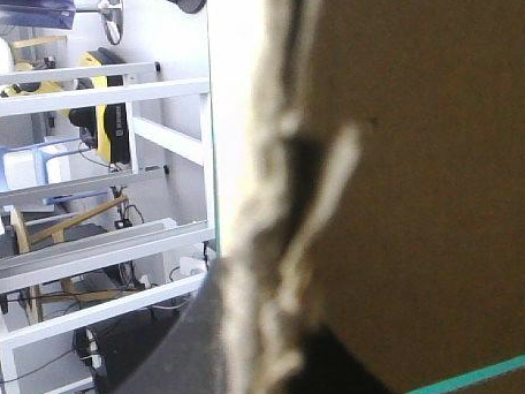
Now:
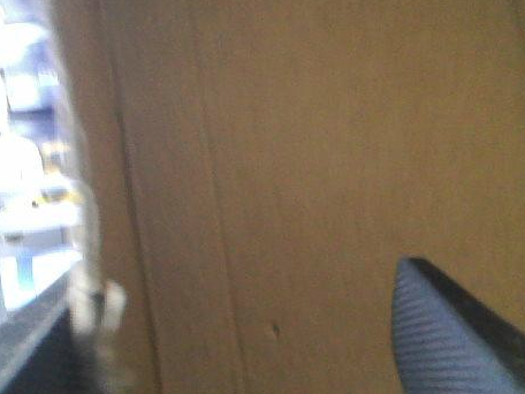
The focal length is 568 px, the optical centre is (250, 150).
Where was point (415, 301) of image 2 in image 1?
on the gripper
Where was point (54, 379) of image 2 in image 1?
on the gripper
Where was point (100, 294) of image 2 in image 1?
on the gripper
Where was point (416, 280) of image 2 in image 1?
on the gripper
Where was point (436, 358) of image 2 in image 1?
on the gripper
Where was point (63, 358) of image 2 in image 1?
on the gripper
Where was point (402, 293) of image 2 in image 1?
on the gripper
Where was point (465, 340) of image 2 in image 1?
on the gripper
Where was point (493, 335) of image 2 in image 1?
on the gripper
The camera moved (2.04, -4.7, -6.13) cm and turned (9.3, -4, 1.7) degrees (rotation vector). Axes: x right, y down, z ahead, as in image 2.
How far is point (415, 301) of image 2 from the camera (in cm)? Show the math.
In image 1: it moves with the camera, so can't triangulate
Depth: about 10.5 cm
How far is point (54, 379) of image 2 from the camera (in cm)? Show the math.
In image 1: it moves with the camera, so can't triangulate
Depth: about 8.9 cm
